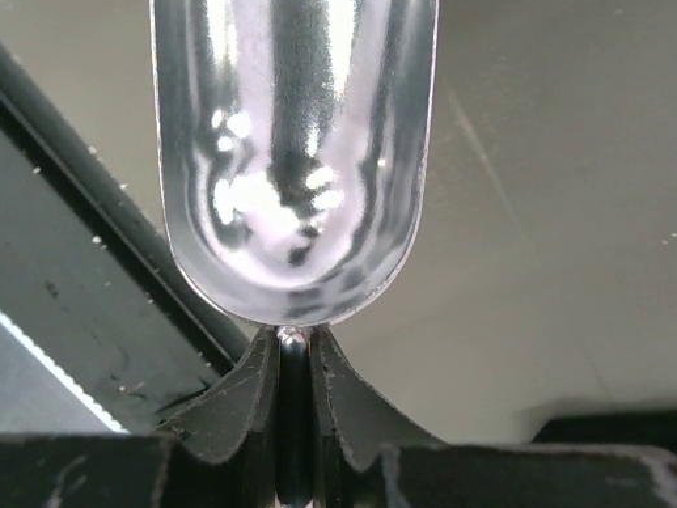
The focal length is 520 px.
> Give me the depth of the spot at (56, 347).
About 0.365 metres.
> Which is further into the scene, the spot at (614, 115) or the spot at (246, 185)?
The spot at (614, 115).
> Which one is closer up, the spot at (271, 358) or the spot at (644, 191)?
The spot at (271, 358).
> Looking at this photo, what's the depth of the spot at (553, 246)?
About 0.268 metres.
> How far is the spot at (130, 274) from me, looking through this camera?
About 0.326 metres.
